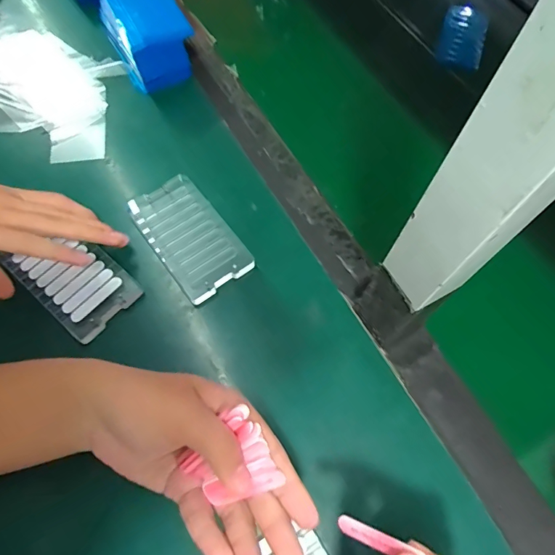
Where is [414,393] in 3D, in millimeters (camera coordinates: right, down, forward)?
(113, 96, 358)

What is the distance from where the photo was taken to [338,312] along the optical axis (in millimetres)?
390

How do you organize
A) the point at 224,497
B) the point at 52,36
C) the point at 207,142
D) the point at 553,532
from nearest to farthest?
the point at 224,497, the point at 553,532, the point at 207,142, the point at 52,36

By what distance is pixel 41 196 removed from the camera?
14.16 inches

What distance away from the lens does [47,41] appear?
516mm

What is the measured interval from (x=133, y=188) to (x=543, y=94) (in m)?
0.364

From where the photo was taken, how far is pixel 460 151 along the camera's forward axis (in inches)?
7.60

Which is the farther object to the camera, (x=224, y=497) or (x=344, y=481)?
(x=344, y=481)

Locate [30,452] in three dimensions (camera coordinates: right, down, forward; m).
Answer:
(-0.166, 0.118, 0.291)

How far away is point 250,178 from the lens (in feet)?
1.444

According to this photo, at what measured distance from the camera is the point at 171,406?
24.7 cm

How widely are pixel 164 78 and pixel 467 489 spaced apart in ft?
1.611

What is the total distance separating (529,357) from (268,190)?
298 mm

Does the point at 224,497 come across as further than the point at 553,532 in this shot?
No

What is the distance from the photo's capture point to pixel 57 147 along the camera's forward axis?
0.448 m

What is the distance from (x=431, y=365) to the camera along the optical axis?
1.201ft

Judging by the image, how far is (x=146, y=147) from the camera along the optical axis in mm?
452

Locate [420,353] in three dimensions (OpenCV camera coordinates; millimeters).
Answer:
(121, 64, 367)

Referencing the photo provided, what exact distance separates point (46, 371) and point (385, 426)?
0.252m

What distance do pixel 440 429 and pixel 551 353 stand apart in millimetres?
146

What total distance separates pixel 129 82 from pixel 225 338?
32.6 centimetres

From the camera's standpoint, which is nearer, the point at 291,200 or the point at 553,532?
the point at 553,532

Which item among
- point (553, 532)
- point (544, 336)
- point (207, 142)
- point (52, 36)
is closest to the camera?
point (553, 532)
